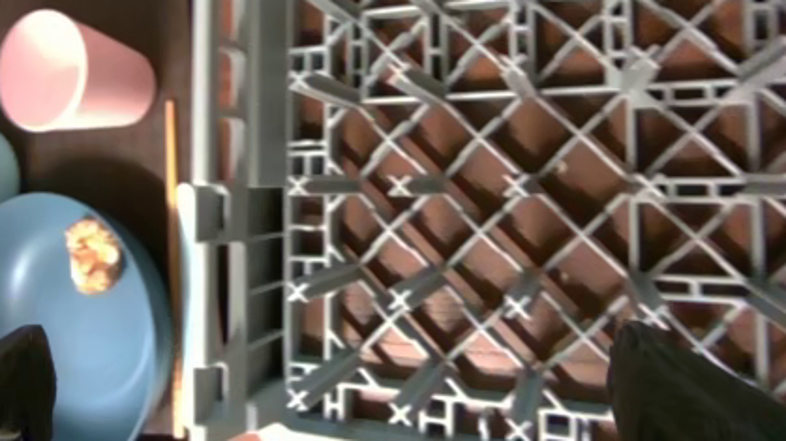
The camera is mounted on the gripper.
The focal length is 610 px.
Laterally, the blue plate at (107, 331) lies away from the gripper tips by 18 cm left.
Depth-wise, along the approach, the blue plate at (107, 331) lies in front of the fingers by 29 cm.
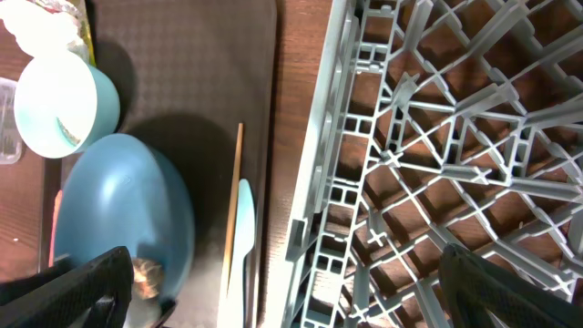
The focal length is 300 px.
Laterally, the blue plate at (126, 208) lies away from the gripper tips by 18 cm left.
Depth-wise, along the approach, the blue plate at (126, 208) lies in front of the fingers by 20 cm.
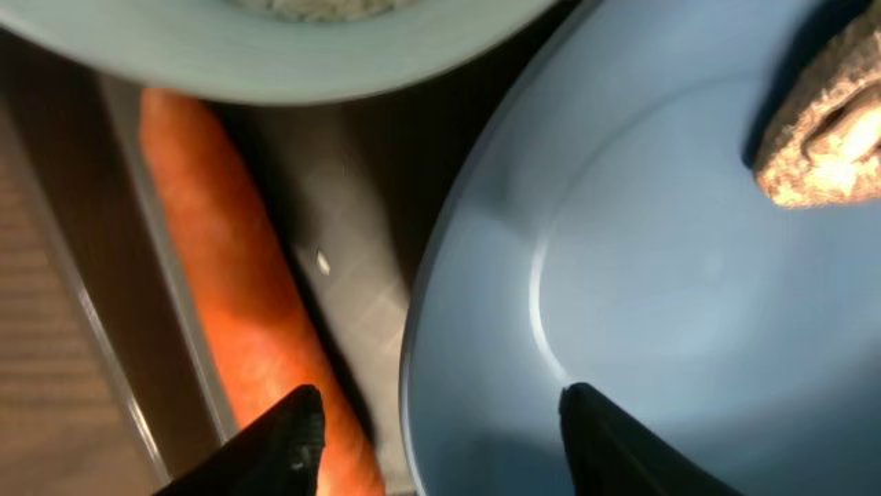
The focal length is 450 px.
Laterally, the blue plate at (622, 276) lies away from the gripper tips by 6 cm right.
Depth-wise, along the approach, the blue plate at (622, 276) lies in front of the fingers by 5 cm.
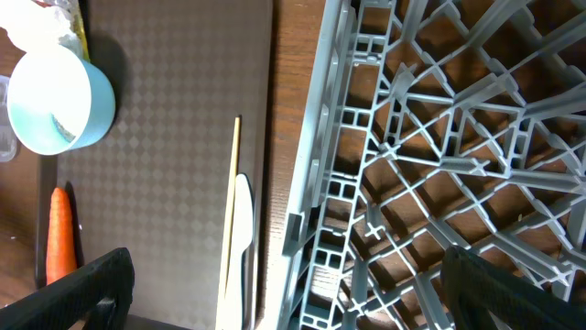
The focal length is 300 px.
Laterally, the orange carrot at (61, 265) lies away from the gripper tips by 28 cm left.
Depth-wise, along the approach, the orange carrot at (61, 265) lies in front of the fingers by 20 cm.
